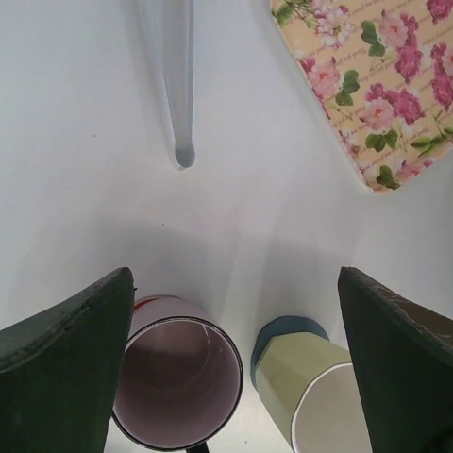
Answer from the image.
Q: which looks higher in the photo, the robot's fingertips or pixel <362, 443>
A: the robot's fingertips
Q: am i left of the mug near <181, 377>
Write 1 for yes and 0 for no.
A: 0
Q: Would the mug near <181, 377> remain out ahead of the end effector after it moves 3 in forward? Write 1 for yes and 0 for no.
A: 0
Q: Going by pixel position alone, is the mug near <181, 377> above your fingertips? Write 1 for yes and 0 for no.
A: 0
